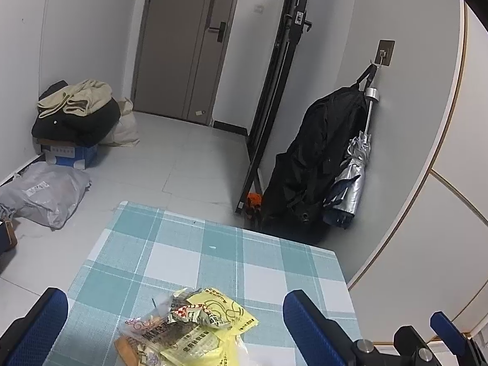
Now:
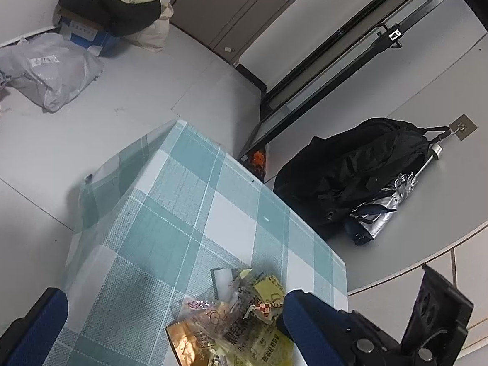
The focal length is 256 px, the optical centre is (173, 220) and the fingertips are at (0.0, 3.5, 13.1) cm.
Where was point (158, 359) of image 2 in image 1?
[109, 364]
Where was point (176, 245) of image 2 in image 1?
[120, 287]
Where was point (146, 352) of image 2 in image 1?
[99, 360]
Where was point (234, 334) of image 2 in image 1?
[156, 335]
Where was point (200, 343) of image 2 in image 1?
[133, 347]
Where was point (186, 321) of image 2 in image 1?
[125, 334]
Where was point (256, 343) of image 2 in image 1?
[180, 339]
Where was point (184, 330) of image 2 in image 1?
[125, 341]
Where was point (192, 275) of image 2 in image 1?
[134, 305]
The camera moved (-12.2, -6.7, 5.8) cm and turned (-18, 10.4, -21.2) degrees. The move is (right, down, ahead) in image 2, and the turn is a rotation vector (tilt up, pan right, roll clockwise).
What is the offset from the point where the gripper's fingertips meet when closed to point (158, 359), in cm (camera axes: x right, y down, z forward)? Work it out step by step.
Same point in image 1: (109, 364)
Lens distortion: too large to triangulate
Depth ≈ 16.3 cm
Right of the camera ≈ -1.1 cm
Down from the camera ≈ 9.9 cm
Offset = (right, down, depth) - fingertips = (-1.1, 9.9, 16.3) - (0.0, 3.5, 13.1) = (-1.1, 6.4, 3.2) cm
Between the fingers? no
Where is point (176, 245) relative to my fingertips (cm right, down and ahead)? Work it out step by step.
Same point in image 1: (120, 287)
Lens distortion: small
With the camera's turn undone = (120, 287) rotated by (18, -10.4, 21.2) degrees = (64, 175)
Disparity in x = 64 - 176 = -112 px
Pixels from centre = 64 - 173 = -109 px
Depth = (focal length × move right - pixels from centre × move ahead) / disparity = (256 × (-12.2) - (-109) × 5.8) / (-112) = (-3123.2 - (-632.2)) / (-112) = -2491 / (-112) = 22.2 cm
Right of the camera = (x - centre x) × depth / focal length = (176 - 173) × 22.2 / 256 = 0.3 cm
Down from the camera = (y - centre y) × depth / focal length = (245 - 220) × 22.2 / 256 = 2.2 cm
Offset = (right, down, depth) - fingertips = (0.3, 2.2, 22.2) - (0.0, 3.5, 13.1) = (0.3, -1.3, 9.1) cm
Between the fingers? no
